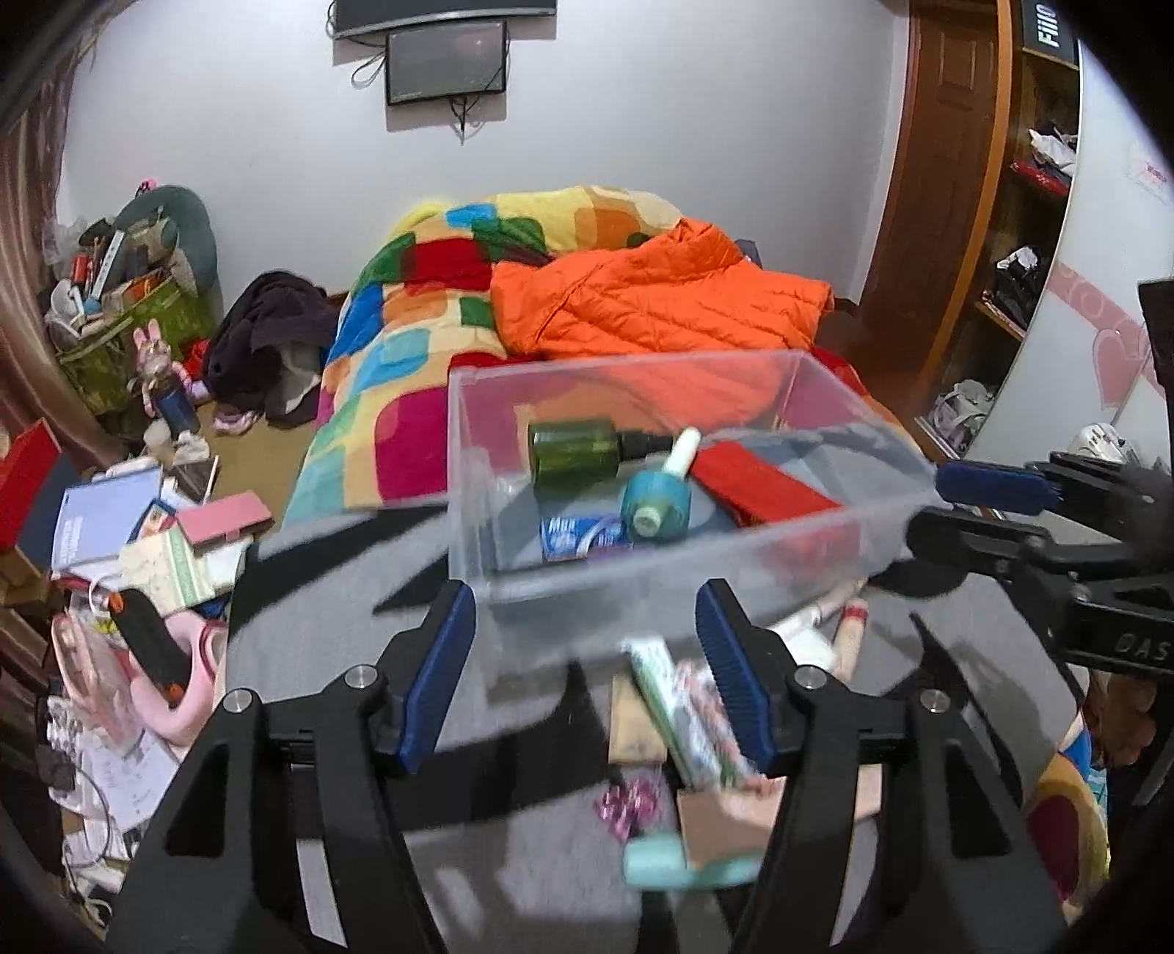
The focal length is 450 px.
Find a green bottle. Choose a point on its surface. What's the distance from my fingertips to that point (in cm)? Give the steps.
Where the fingertips would meet: at (586, 591), depth ≈ 13.1 cm
Green bottle: at (580, 456), depth ≈ 27.4 cm
Ahead = object depth - fingertip depth = 27.4 - 13.1 = 14.3 cm
Right of the fingertips ≈ -0.4 cm
Down from the fingertips ≈ -4.6 cm
Total distance = √(ahead² + right² + down²) = √(14.3² + (-0.4)² + (-4.6)²) = 15.0 cm
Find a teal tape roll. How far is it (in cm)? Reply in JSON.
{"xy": [655, 505], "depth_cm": 23.8}
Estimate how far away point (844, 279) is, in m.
2.035
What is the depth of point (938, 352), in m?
1.097
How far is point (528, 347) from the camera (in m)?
0.564
